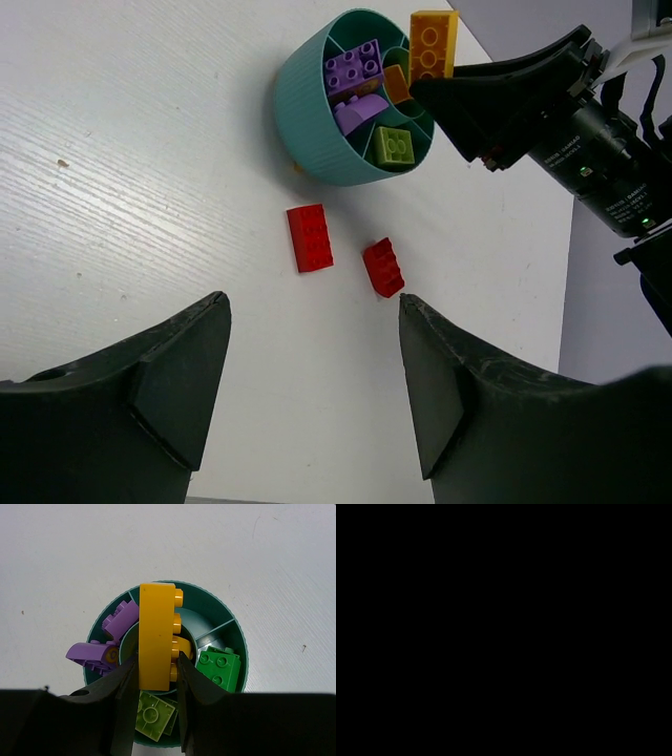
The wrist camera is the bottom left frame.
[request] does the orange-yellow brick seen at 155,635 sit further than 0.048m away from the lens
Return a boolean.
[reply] True
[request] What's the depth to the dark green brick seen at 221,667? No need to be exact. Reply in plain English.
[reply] The camera sees the dark green brick seen at 221,667 at a depth of 0.16m.
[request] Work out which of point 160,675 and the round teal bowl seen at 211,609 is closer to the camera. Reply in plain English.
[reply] Of point 160,675 and the round teal bowl seen at 211,609, the camera is closer to point 160,675.
